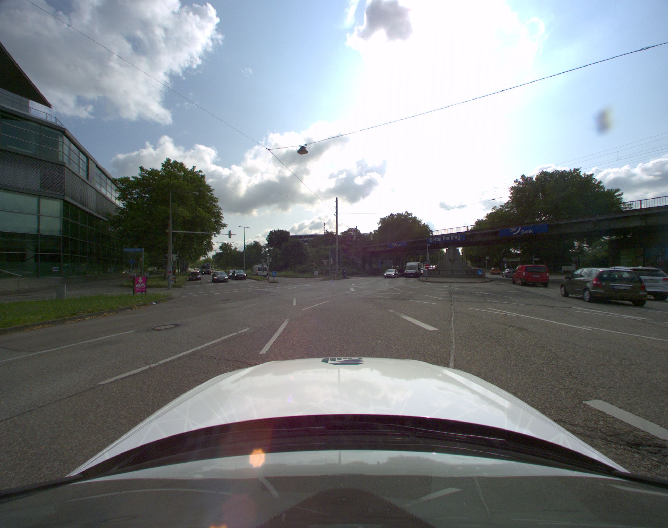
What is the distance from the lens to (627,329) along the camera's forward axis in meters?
6.17

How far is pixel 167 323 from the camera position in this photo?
9115 millimetres

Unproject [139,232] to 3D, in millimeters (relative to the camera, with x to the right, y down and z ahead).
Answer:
(-22493, -3285, 28155)

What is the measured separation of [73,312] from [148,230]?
2006cm

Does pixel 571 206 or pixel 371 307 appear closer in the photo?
pixel 371 307

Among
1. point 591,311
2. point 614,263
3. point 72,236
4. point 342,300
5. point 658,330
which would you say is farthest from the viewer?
point 72,236

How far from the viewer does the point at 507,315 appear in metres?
8.17

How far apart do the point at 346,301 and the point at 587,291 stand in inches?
432

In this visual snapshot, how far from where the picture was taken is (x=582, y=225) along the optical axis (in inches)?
1023

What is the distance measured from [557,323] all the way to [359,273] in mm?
49735

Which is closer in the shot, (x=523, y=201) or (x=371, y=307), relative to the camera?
(x=371, y=307)

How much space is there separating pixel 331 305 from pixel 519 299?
10.2m

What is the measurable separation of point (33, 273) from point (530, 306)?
101 metres

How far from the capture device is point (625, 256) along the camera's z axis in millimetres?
26322

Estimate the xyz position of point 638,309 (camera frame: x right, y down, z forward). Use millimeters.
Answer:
(12368, 1895, 10303)

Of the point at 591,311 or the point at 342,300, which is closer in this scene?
the point at 591,311

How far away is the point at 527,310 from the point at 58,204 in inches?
1662

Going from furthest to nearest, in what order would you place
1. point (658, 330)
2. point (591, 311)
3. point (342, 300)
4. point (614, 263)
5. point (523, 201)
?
point (523, 201) → point (614, 263) → point (342, 300) → point (591, 311) → point (658, 330)

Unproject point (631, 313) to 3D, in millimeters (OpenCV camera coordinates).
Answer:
(10735, 1837, 9171)

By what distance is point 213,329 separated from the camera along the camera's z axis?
7624 mm

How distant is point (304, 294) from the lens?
19395 mm

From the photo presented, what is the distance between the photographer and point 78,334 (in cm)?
812

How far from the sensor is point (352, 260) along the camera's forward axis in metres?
59.9
